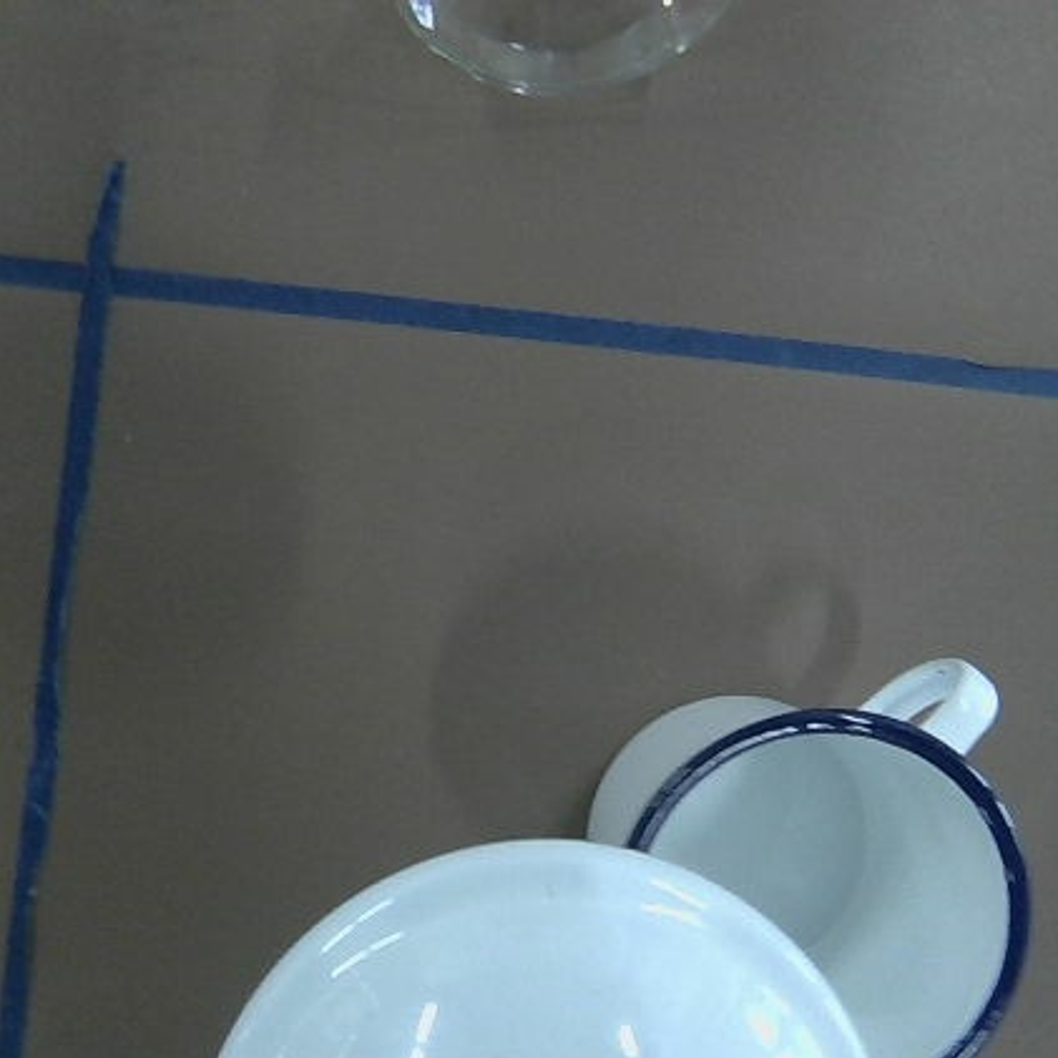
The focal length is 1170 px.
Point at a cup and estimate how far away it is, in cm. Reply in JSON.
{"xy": [850, 823], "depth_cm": 35.2}
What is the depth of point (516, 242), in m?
0.389
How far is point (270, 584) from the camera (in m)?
0.390
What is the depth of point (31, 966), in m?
0.392
